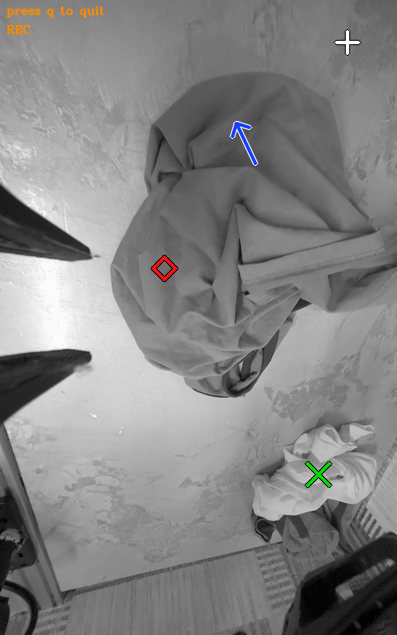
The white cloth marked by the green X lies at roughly sixteen inches from the camera.
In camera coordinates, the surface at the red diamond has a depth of nine inches.
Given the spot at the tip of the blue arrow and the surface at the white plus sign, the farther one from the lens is the surface at the white plus sign.
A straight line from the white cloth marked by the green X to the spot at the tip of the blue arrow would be twenty-one inches long.
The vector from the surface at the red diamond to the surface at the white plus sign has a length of eleven inches.
